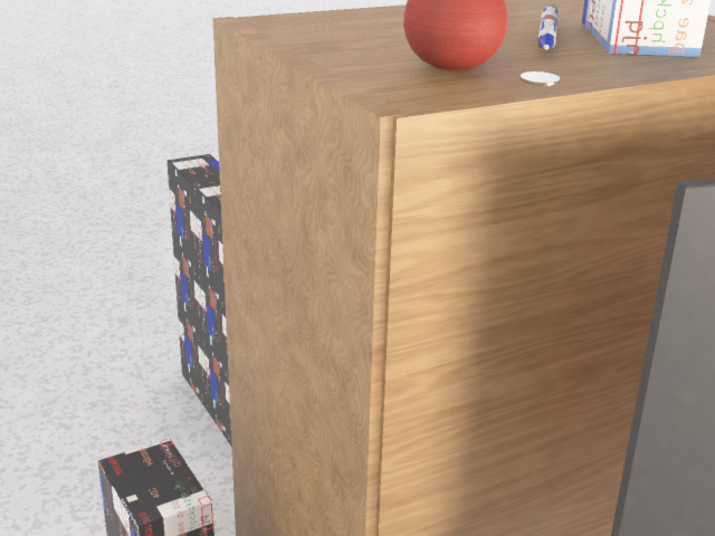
<question>Measure how far the marker at (547, 28) and the coin at (540, 78) are from each other. Give it in mm.</question>
<answer>96</answer>
<question>Which one is deeper in the image, the point at (182, 323) or the coin at (540, 78)?</question>
<answer>point at (182, 323)</answer>
<question>What is the direct line distance between the point at (164, 240) and the point at (118, 75) in mm?</question>
<answer>1033</answer>
